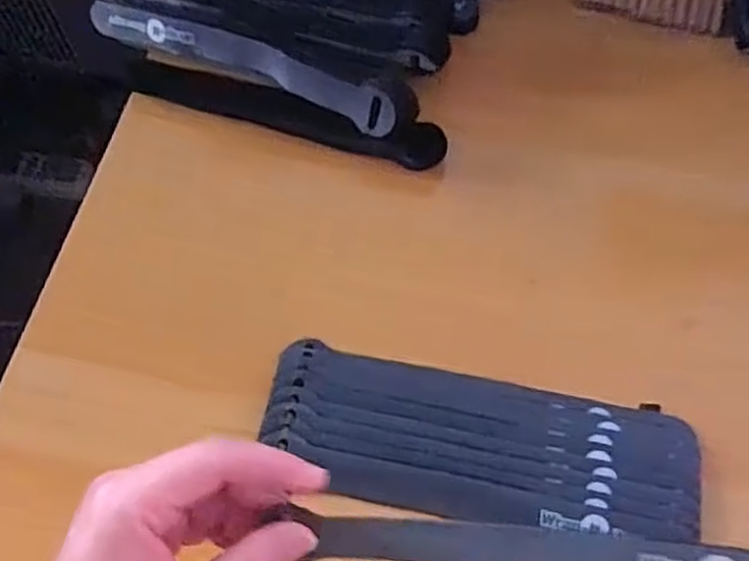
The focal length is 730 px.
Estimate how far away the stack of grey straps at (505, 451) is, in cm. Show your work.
Edges: (265, 406), (701, 493)
True size ≈ 21.0 cm
Apparent size = √((701 − 265)² + (493 − 406)²) = 445 px
Depth = focal length × true size ÷ apparent size = 730 × 21.0 ÷ 445 = 34.4 cm
